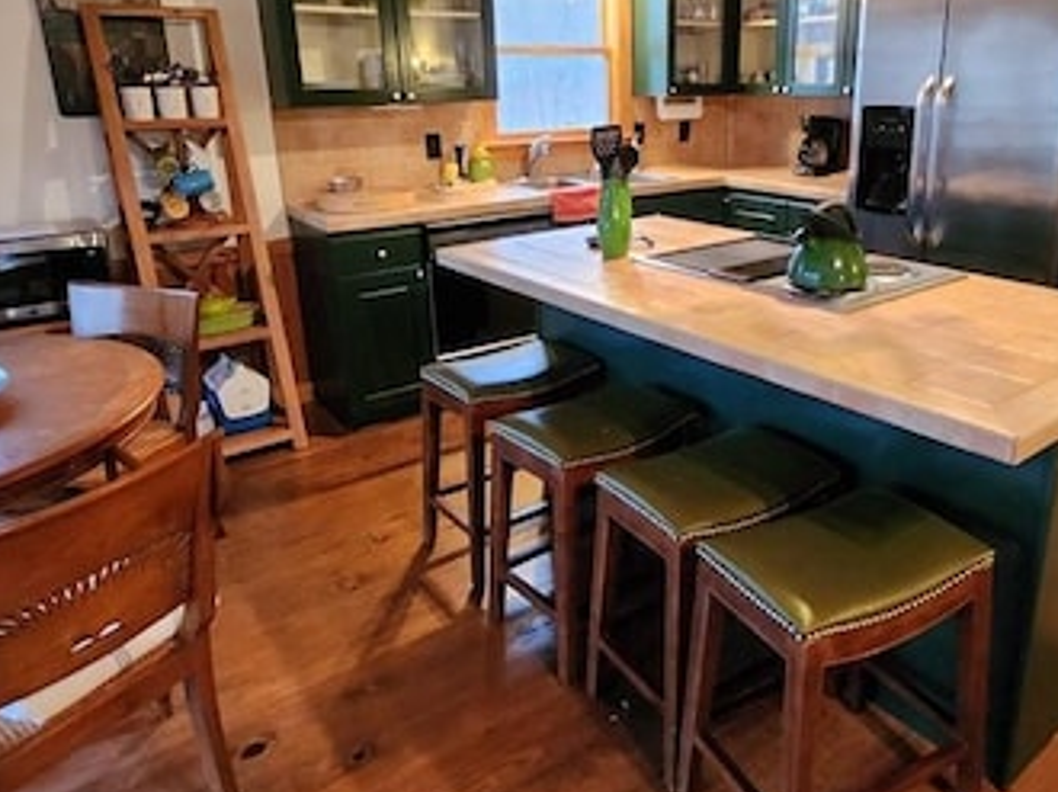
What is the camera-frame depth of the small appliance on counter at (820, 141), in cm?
425.0
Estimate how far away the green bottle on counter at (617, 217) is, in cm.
225.6
